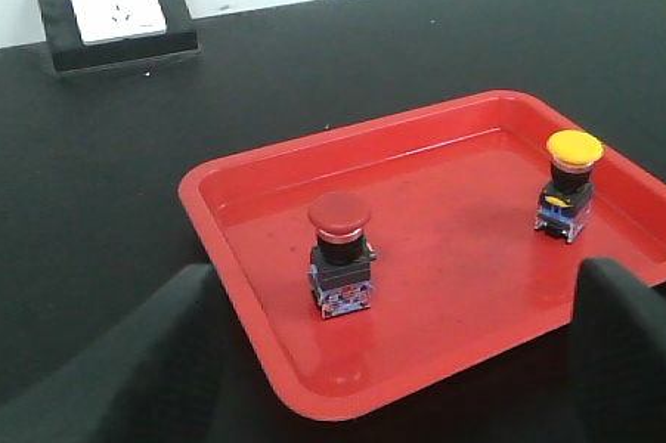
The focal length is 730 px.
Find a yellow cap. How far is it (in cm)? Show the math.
Location: (576, 148)
Endpoints: (547, 148), (603, 148)
Size in the image = 603 − 547 = 56 px
Real size ≈ 3.9 cm
Depth = focal length × real size ÷ size in the image = 730 × 3.9 ÷ 56 = 50.8 cm
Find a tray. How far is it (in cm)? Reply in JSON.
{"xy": [471, 284], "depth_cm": 49.8}
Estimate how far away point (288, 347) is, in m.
0.445
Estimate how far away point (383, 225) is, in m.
0.550
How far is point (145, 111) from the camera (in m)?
0.694
